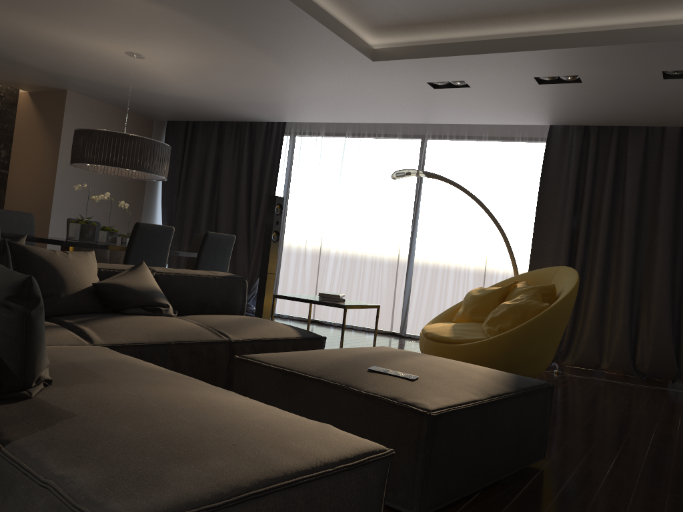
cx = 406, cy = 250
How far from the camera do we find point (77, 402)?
146 cm

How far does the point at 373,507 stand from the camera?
4.59 ft

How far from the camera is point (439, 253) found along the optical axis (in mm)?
7008

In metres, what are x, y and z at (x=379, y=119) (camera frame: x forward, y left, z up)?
(6.71, 0.31, 1.50)

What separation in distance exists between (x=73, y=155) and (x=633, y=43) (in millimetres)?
4567

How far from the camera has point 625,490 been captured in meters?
2.52

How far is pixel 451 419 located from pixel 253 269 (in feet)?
20.1

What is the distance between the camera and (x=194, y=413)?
1.47 meters

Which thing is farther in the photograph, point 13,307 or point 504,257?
point 504,257

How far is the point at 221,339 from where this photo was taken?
2.92 m

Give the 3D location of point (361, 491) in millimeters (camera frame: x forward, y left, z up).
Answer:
(1370, 105, -564)

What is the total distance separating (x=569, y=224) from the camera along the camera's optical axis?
6101mm

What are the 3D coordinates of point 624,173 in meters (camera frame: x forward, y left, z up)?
(6.07, -2.26, 0.80)

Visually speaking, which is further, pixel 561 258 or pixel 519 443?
pixel 561 258

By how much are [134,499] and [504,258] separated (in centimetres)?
597

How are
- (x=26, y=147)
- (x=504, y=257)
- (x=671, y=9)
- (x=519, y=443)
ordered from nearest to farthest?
(x=519, y=443) → (x=671, y=9) → (x=504, y=257) → (x=26, y=147)

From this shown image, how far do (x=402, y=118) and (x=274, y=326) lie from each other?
12.4ft

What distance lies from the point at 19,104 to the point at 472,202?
229 inches

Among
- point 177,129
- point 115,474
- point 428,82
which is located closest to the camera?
point 115,474

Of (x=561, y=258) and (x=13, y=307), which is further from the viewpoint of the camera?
(x=561, y=258)

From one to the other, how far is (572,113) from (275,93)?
9.93 ft

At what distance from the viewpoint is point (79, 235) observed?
196 inches

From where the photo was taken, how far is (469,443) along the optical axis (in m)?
2.11
